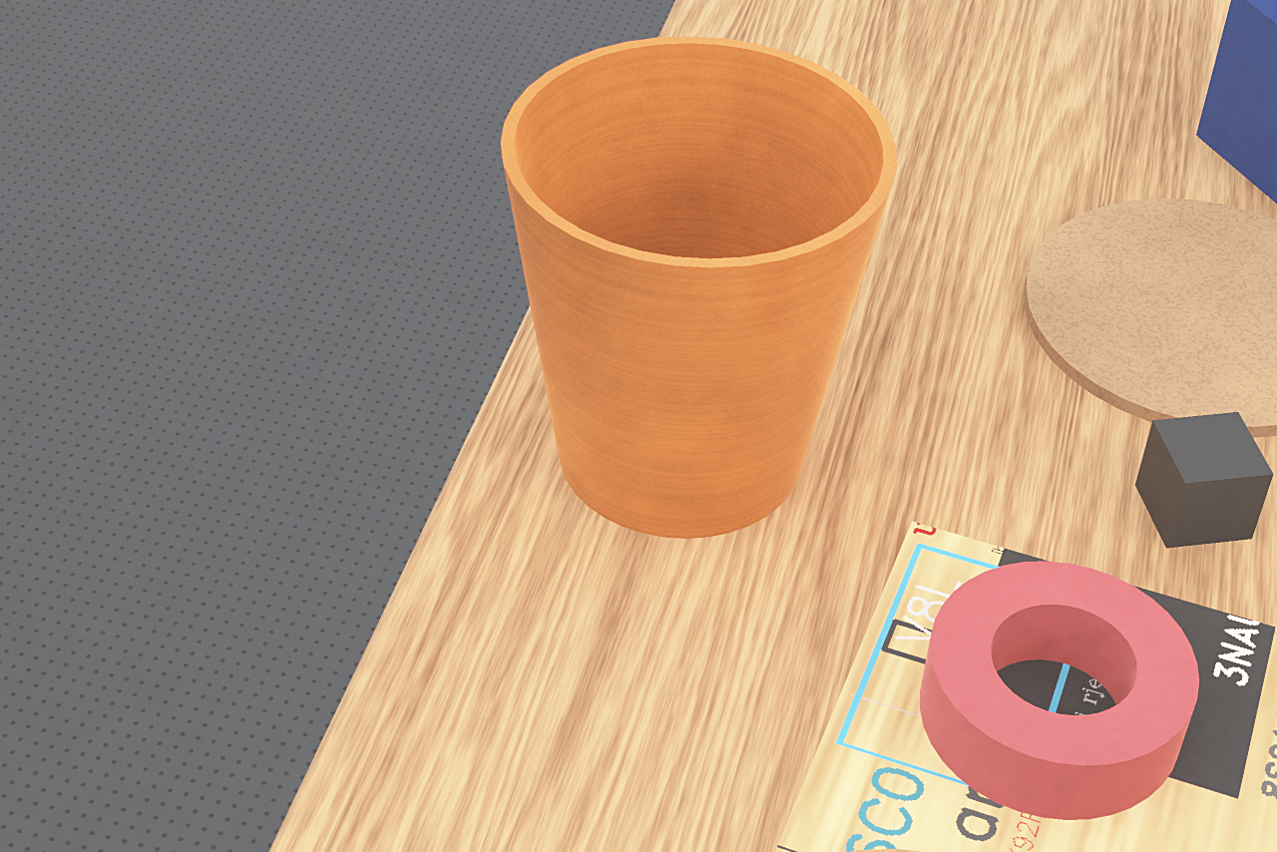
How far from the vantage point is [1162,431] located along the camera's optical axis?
0.51 meters

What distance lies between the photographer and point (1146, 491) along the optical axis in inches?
20.31

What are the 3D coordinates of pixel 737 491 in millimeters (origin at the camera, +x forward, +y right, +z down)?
(494, 24, 16)

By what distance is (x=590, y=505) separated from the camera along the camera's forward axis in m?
0.51

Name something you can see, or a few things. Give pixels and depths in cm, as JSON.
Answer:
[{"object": "cup", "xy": [691, 340], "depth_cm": 44.8}]

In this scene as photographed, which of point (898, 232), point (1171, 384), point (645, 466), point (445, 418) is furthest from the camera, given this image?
point (445, 418)

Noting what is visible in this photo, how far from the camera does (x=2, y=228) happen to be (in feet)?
6.80

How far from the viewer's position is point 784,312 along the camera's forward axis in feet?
1.47

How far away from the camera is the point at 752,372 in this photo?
0.46 meters

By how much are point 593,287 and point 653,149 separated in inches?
2.93

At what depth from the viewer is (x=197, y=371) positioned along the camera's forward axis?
1.92 meters

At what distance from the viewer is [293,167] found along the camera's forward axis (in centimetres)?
216.4

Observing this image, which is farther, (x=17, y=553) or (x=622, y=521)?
(x=17, y=553)

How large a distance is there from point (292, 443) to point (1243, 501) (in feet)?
4.70

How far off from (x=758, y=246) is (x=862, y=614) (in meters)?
0.10

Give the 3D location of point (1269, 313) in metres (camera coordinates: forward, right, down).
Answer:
(0.569, 0.174, -0.031)

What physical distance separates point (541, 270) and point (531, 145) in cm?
3.6

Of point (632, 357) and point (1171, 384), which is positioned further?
point (1171, 384)
